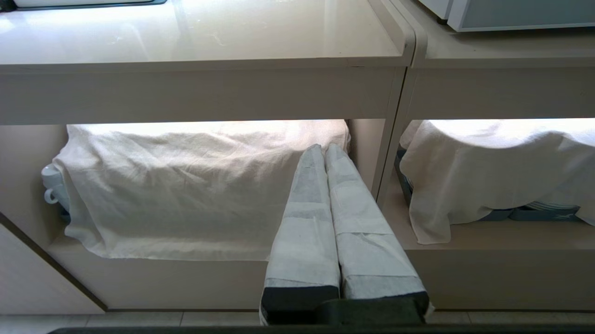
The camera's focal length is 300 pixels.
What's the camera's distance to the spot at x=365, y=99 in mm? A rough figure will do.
466 millimeters
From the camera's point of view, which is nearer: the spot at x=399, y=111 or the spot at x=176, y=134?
the spot at x=399, y=111
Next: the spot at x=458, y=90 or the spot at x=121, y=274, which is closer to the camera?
the spot at x=458, y=90
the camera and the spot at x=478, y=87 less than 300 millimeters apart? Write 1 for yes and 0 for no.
0
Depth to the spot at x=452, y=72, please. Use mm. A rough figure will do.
430 millimeters
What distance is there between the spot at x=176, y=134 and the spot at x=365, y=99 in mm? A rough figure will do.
517 millimeters
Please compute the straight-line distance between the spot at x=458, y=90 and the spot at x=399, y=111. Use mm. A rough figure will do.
88 millimeters
